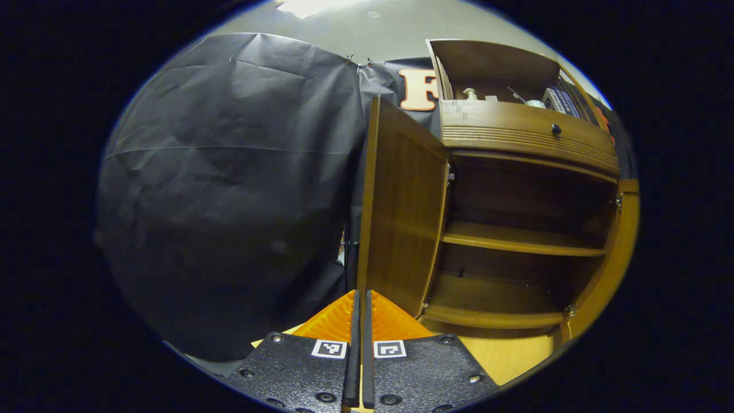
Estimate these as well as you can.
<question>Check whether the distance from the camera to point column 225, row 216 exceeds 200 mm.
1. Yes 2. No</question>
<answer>1.</answer>
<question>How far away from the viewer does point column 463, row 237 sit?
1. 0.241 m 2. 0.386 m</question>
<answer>2.</answer>
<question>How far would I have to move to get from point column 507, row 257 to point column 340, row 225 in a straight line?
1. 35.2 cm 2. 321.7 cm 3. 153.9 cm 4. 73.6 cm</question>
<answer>4.</answer>
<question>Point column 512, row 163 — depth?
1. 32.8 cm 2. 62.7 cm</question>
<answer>1.</answer>
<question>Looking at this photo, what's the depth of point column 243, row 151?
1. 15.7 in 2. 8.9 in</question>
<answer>1.</answer>
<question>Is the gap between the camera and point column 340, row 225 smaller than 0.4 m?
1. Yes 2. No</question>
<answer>2.</answer>
